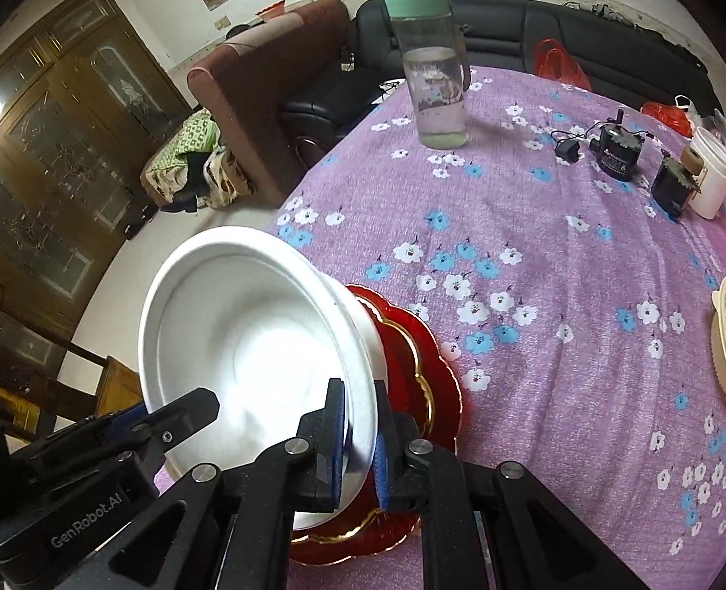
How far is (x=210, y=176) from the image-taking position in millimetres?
1437

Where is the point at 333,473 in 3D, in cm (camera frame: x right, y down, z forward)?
(-0.7, 4.7, 6.9)

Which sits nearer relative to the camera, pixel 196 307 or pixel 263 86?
pixel 196 307

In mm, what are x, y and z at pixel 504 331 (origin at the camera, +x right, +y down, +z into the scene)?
(115, 28, 222)

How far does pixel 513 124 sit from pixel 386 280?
0.315m

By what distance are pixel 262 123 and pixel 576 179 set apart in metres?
1.246

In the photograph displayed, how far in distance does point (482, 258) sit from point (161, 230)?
2.483 metres

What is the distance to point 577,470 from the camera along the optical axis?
152 mm

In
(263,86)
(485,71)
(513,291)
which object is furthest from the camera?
(263,86)

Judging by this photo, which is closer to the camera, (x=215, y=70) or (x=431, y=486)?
(x=431, y=486)

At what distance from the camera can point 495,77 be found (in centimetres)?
41.7

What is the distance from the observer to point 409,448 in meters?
0.076

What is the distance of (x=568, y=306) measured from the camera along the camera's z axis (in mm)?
214

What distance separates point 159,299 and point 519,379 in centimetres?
24.2

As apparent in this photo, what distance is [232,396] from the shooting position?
148 mm

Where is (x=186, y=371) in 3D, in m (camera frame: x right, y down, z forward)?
(-0.098, 0.041, 0.142)

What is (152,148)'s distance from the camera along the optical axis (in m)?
2.199

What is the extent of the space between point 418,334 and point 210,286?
0.128 metres

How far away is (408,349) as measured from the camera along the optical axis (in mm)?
170

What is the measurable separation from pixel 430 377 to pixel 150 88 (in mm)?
3408

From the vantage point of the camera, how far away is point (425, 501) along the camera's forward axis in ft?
0.200

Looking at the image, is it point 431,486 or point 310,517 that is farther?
point 310,517

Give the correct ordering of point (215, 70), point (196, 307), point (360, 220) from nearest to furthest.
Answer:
1. point (196, 307)
2. point (360, 220)
3. point (215, 70)
